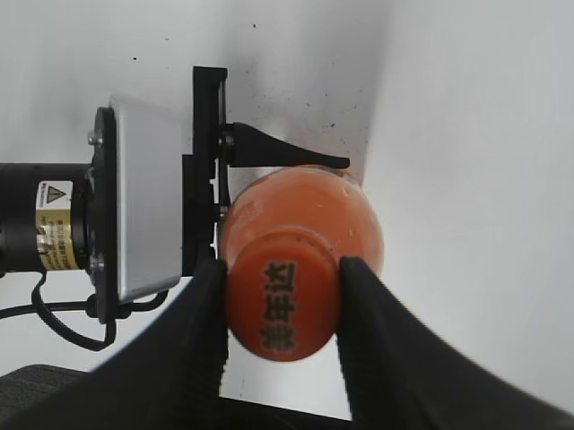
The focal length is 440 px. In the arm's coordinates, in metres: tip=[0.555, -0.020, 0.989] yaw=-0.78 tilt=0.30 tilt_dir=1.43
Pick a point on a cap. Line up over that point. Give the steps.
Cap: pixel (284, 305)
Going straight down, the gripper lands at: (285, 291)
Offset right in the picture ~ 0.000 m
Offset up in the picture ~ -0.001 m
Picture right, in the arm's axes = (cos(yaw), sin(yaw)) = (cos(-0.78), sin(-0.78)) = (0.711, -0.703)
Picture up, in the arm's axes = (-sin(yaw), cos(yaw)) = (0.703, 0.711)
Move = offset right * picture right + offset up * picture up = 0.000 * (0.711, -0.703) + (-0.001) * (0.703, 0.711) = (-0.001, -0.001) m
Target = tip + move = (0.555, -0.020) + (-0.001, -0.001) = (0.554, -0.021) m
Length of the move = sqrt((-0.001)**2 + (-0.001)**2) = 0.001 m
Lined up before moving (within 0.02 m)? 0.001 < 0.02, so yes
